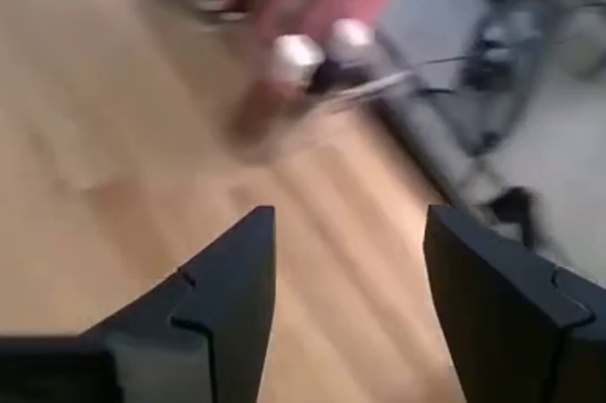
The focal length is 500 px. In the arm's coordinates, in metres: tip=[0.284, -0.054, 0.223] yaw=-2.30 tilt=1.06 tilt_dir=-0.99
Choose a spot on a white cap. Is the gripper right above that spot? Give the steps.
White cap: at (295, 59)
Spot straight below the gripper: (153, 398)
Gap right in the picture ≈ 0.037 m
Gap up in the picture ≈ 0.193 m
Picture right, in the arm's axes = (cos(yaw), sin(yaw)) = (cos(-2.30), sin(-2.30)) = (-0.666, -0.746)
Picture up, in the arm's axes = (-sin(yaw), cos(yaw)) = (0.746, -0.666)
Move = gap right * picture right + gap up * picture up = 0.037 * (-0.666, -0.746) + 0.193 * (0.746, -0.666) = (0.119, -0.156) m
Goal = tip + move = (0.284, -0.054) + (0.119, -0.156) = (0.403, -0.210) m
Distance to move = sqrt(0.119^2 + (-0.156)^2) = 0.196 m
Lined up (within 0.02 m)? 0.196 >= 0.02, so no
